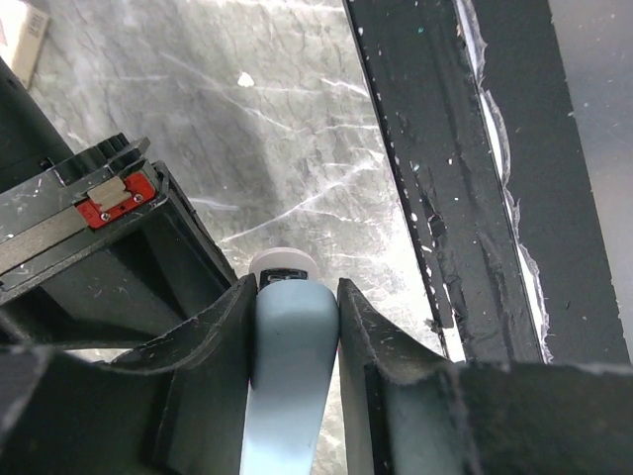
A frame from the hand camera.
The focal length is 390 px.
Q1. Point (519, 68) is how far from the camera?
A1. The estimated depth of point (519, 68) from the camera is 23.8 cm.

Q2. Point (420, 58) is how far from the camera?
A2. The estimated depth of point (420, 58) from the camera is 24.0 cm.

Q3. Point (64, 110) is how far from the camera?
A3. The estimated depth of point (64, 110) from the camera is 24.8 cm.

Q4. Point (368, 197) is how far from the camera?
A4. The estimated depth of point (368, 197) from the camera is 25.4 cm.

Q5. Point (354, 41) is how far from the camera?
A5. The estimated depth of point (354, 41) from the camera is 24.2 cm.

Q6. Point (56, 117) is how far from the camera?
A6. The estimated depth of point (56, 117) from the camera is 24.8 cm.

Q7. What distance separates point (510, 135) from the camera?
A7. The distance from the camera to point (510, 135) comes out to 24.3 cm.

